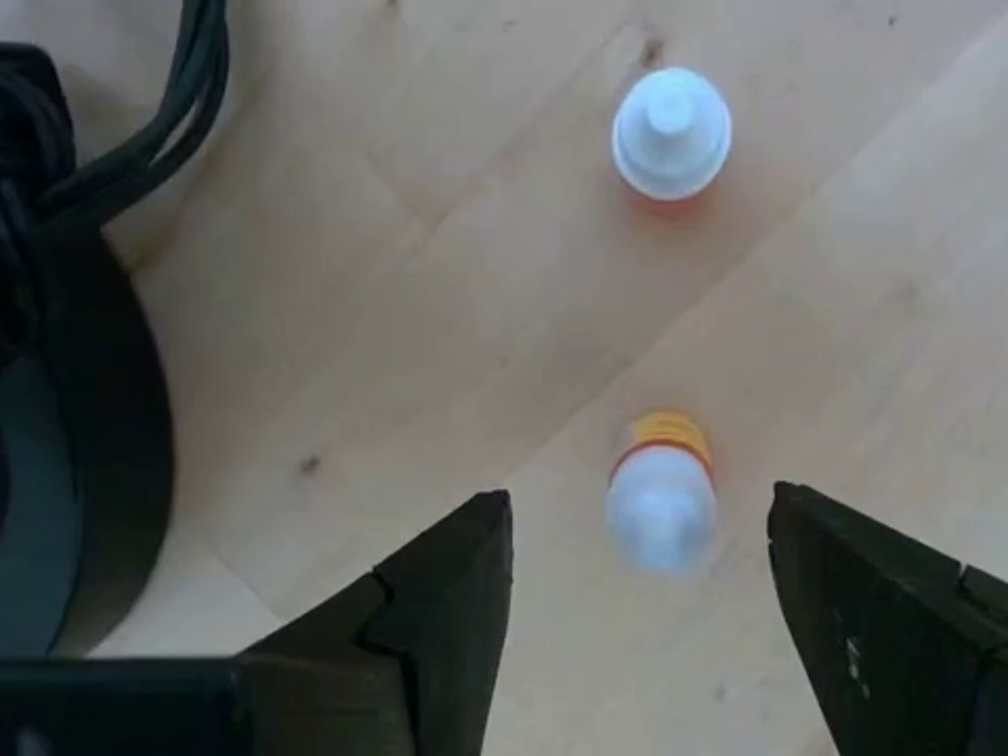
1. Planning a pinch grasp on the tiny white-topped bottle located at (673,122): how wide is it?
About 16mm.
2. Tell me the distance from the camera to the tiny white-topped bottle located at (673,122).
About 85mm.
